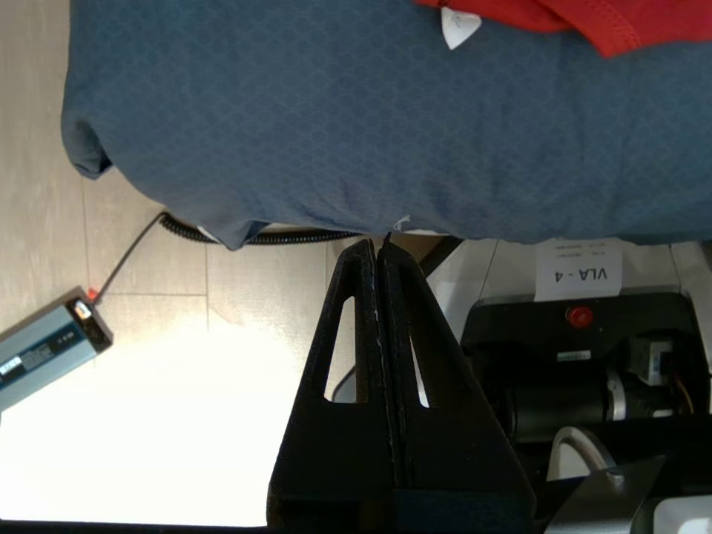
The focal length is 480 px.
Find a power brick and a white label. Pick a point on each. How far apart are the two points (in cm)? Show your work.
Power brick: at (36, 348), depth ≈ 83.0 cm
White label: at (457, 27), depth ≈ 19.8 cm
Gap across the image ≈ 61.3 cm
Depth gap = 83.0 - 19.8 = 63.2 cm
Total distance = √(gap across the image² + depth gap²) = √(61.3² + 63.2²) = 88.0 cm
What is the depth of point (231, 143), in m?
0.241
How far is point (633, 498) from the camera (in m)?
0.298
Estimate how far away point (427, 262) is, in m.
0.579
